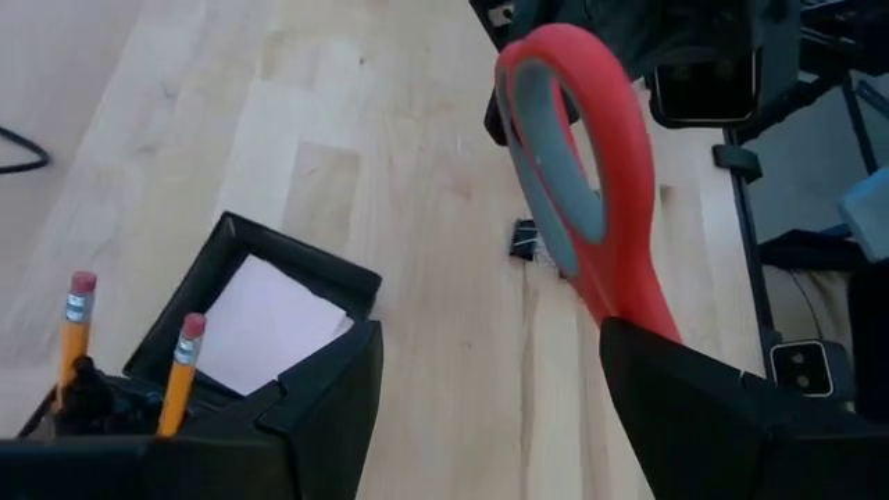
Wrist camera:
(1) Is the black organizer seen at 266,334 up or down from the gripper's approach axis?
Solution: It's down.
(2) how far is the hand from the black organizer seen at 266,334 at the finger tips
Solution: Close to 21.0 centimetres.
